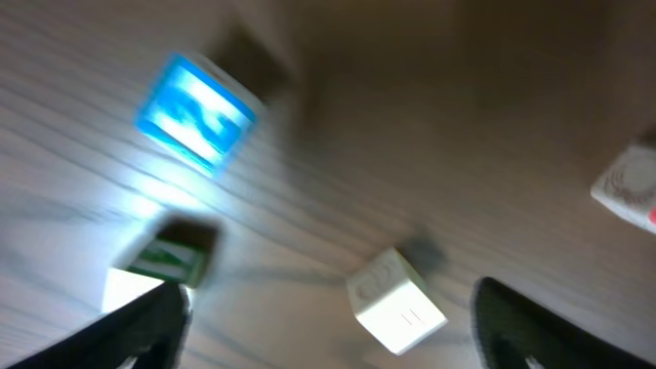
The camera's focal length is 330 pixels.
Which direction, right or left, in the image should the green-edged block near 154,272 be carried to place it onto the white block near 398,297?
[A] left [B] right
[B]

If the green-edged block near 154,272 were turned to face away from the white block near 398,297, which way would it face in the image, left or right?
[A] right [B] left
[B]

